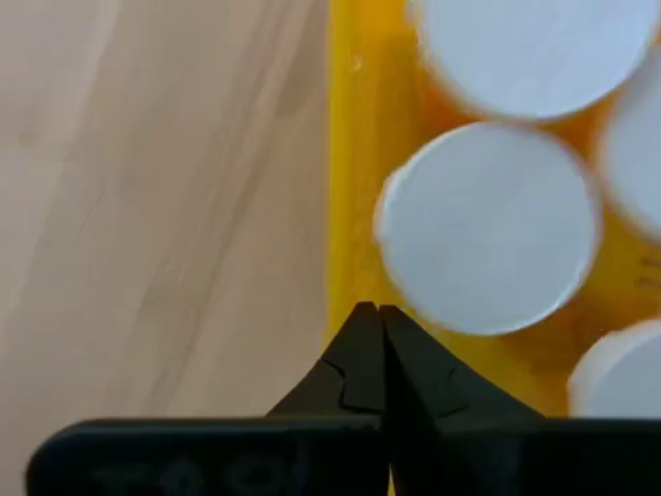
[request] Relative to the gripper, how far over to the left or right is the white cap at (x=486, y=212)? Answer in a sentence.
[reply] Compared with the fingertips, the white cap at (x=486, y=212) sits off to the side by 0.021 m right.
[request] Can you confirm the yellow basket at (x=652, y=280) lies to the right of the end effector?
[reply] yes
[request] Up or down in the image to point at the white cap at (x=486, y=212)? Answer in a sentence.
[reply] To line up on the white cap at (x=486, y=212), the camera view shows the gripper should go up.
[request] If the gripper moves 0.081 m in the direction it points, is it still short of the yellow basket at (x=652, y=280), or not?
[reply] no
